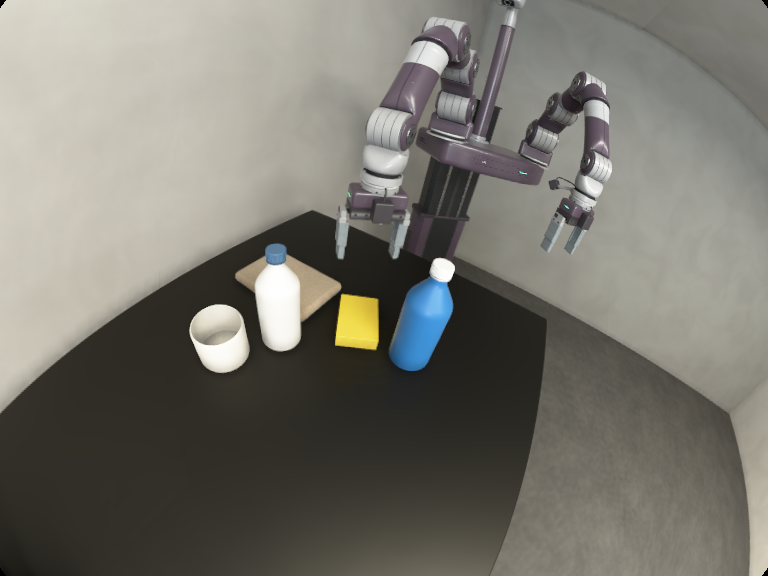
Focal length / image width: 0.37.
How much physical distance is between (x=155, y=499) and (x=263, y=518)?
0.551 feet

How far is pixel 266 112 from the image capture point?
0.63 meters

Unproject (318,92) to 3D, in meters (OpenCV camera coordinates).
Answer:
(-0.208, -0.620, 0.746)

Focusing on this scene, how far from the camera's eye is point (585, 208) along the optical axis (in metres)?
0.52

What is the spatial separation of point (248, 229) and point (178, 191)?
28.6cm

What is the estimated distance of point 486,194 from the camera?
231.3cm

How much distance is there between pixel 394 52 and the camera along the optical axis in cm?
92.9

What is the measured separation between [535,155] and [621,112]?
163.0 centimetres

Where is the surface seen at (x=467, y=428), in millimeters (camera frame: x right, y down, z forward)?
(146, 245, 444)

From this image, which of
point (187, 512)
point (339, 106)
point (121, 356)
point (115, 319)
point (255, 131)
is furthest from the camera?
point (339, 106)

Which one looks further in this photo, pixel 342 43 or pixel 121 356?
pixel 342 43

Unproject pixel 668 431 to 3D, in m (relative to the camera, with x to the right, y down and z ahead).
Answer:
(2.479, 1.250, 1.370)

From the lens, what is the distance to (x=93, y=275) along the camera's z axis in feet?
1.27

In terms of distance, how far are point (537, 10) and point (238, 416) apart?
9.533 ft

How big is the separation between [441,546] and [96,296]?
2.655ft

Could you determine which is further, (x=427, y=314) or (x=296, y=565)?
(x=427, y=314)

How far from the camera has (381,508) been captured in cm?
31.9

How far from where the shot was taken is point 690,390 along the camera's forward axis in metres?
1.78

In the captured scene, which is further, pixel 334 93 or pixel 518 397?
pixel 334 93

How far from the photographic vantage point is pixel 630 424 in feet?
4.73

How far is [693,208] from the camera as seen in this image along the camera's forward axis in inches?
51.58

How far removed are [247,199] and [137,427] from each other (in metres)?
0.65

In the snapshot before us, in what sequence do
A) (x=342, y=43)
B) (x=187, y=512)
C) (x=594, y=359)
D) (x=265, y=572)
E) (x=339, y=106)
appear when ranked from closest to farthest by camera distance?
(x=265, y=572), (x=187, y=512), (x=342, y=43), (x=339, y=106), (x=594, y=359)
